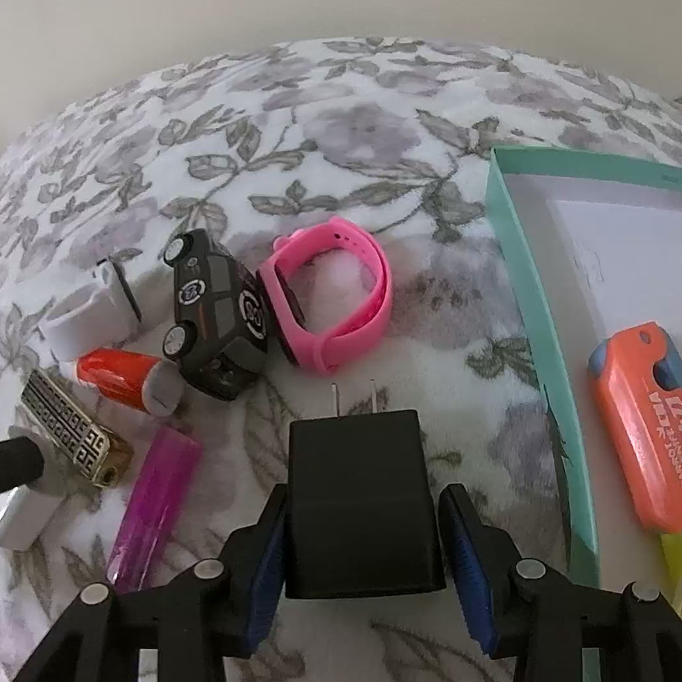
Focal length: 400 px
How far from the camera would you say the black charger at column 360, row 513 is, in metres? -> 0.10 metres
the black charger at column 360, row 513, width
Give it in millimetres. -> 37 millimetres
